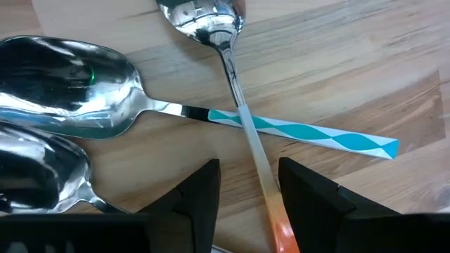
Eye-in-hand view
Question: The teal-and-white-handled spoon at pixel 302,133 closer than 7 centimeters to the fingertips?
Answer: Yes.

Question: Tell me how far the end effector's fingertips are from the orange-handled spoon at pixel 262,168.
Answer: roughly 7 millimeters

